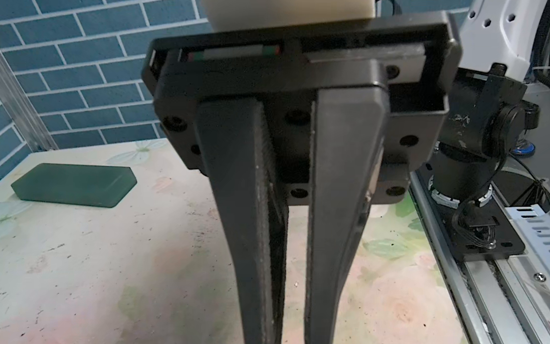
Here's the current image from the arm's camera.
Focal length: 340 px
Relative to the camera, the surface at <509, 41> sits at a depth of 11.5 in.
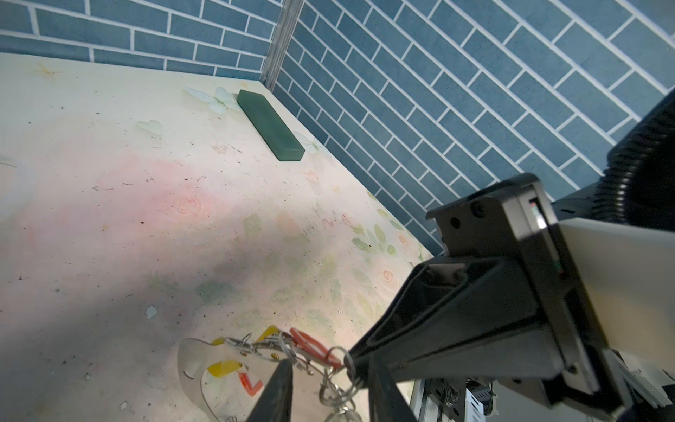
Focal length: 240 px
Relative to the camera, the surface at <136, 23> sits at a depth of 16.5 in.
